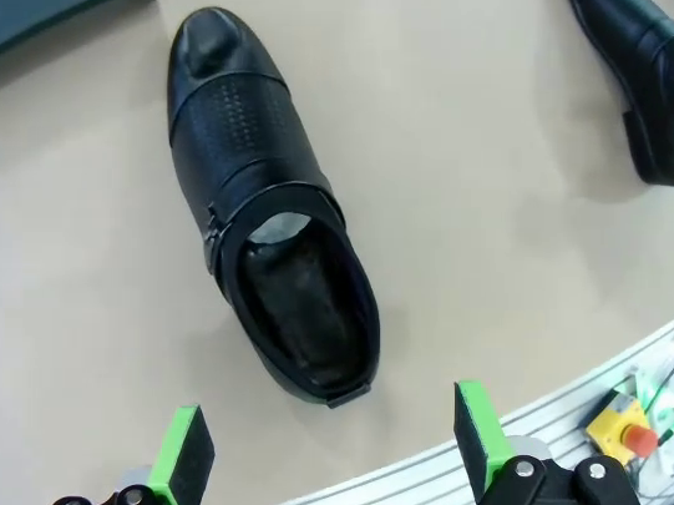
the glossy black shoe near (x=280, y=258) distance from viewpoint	0.273 m
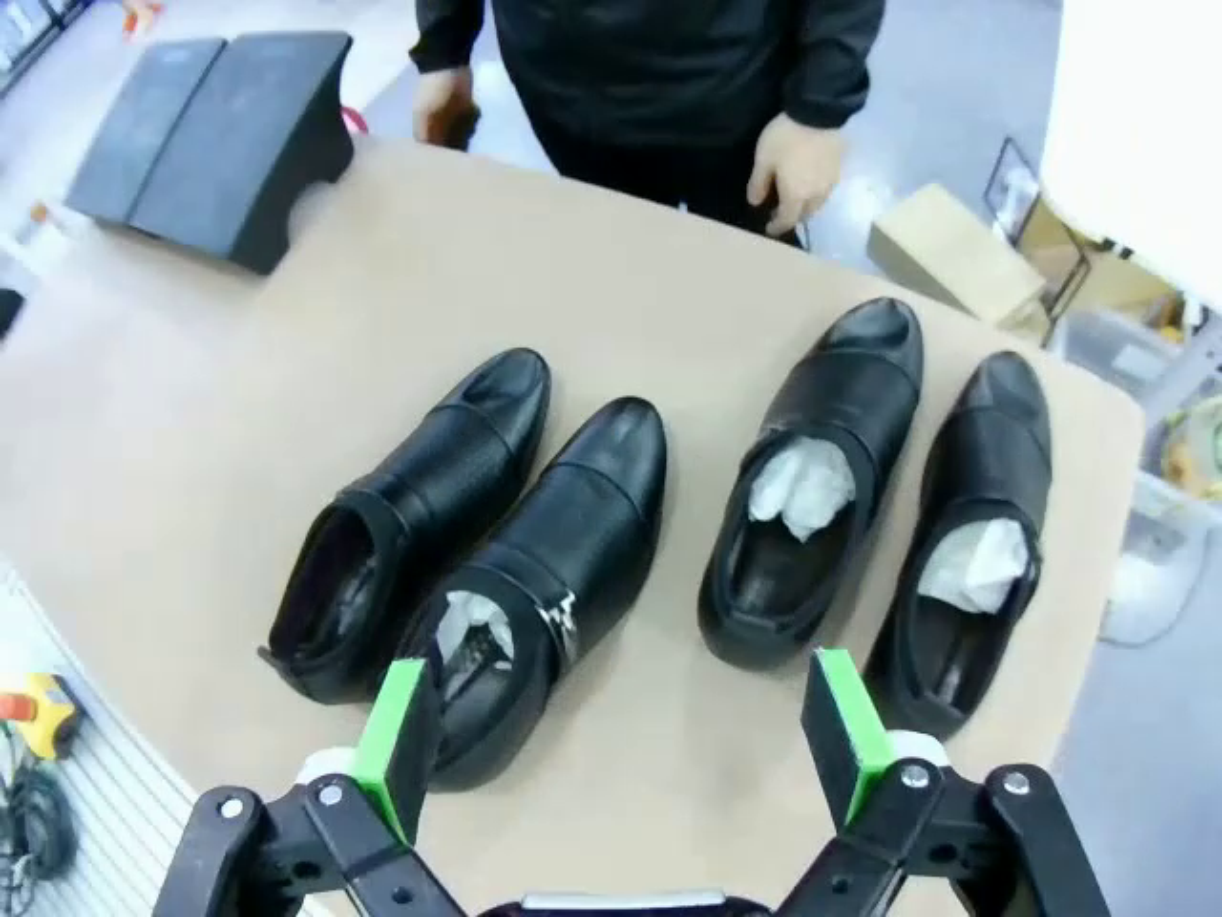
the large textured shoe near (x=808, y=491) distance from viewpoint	0.384 m
